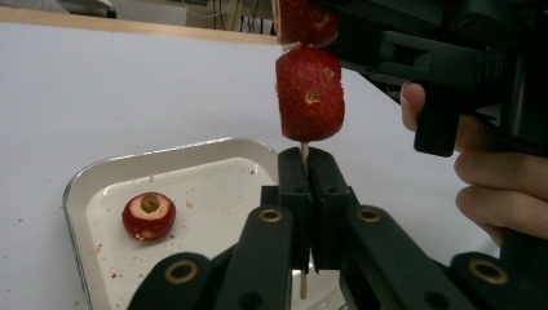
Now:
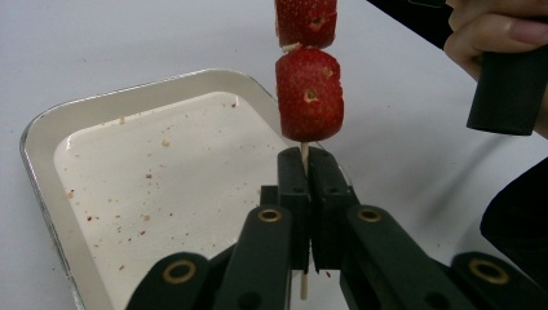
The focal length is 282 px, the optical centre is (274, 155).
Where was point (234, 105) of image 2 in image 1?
[253, 172]
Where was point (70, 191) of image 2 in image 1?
[98, 246]
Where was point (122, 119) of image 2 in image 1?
[151, 177]
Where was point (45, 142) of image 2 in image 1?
[82, 195]
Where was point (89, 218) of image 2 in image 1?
[114, 276]
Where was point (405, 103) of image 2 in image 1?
[406, 182]
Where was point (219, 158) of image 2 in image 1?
[237, 223]
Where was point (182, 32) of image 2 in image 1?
[209, 99]
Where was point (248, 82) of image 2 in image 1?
[268, 152]
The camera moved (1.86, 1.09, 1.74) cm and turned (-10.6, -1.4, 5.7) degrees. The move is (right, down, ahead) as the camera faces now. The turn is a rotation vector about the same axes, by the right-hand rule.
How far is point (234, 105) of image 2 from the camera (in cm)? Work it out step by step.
Same point in image 1: (253, 172)
Lens distortion: small
Corrected for the turn = (253, 172) rotated by (10.6, 1.4, -5.7) degrees = (259, 121)
Disparity in x = 259 − 234 = 25 px
Pixels from centre = 259 − 274 = -15 px
Depth = (focal length × move right − pixels from centre × move ahead) ÷ disparity = (282 × 1.86 − (-15) × 1.74) ÷ 25 = (524.52 − (-26.1)) ÷ 25 = 550.62 ÷ 25 = 22.0 cm
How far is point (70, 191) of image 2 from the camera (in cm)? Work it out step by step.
Same point in image 1: (98, 246)
Lens distortion: small
Corrected for the turn = (98, 246) rotated by (10.6, 1.4, -5.7) degrees = (122, 206)
Disparity in x = 122 − 70 = 52 px
Pixels from centre = 122 − 274 = -152 px
Depth = (focal length × move right − pixels from centre × move ahead) ÷ disparity = (282 × 1.86 − (-152) × 1.74) ÷ 52 = (524.52 − (-264.48)) ÷ 52 = 789 ÷ 52 = 15.2 cm
